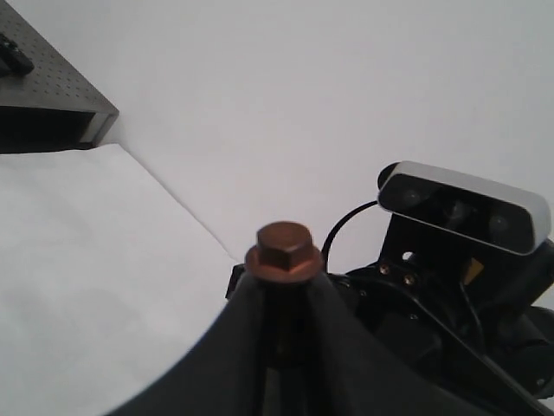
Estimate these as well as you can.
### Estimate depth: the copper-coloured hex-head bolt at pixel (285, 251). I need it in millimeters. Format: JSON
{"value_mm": 101}

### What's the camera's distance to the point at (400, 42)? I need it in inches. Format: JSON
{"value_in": 26.1}

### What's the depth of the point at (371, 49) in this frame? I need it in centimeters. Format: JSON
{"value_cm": 67.7}

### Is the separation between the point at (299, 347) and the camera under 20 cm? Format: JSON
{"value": true}

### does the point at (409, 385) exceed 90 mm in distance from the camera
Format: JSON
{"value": false}

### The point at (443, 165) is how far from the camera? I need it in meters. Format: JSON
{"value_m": 0.676}

